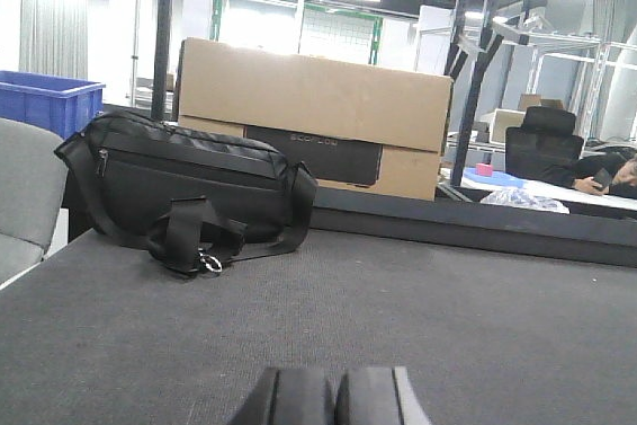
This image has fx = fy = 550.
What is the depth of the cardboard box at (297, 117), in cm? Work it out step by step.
Real size ≈ 44.1 cm
Edge pixels: (179, 100), (443, 140)
Size in pixels = sqrt((443 - 179)^2 + (140 - 100)^2) = 267 px
Depth = focal length * real size / size in pixels = 550 * 44.1 / 267 = 90.8 cm
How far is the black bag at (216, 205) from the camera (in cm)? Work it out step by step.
Real size ≈ 32.3 cm
Edge pixels: (72, 174), (307, 226)
Size in pixels = sqrt((307 - 72)^2 + (226 - 174)^2) = 241 px
Depth = focal length * real size / size in pixels = 550 * 32.3 / 241 = 73.7 cm
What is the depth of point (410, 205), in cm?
93.4
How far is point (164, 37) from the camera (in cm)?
168.2
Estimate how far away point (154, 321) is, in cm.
52.5
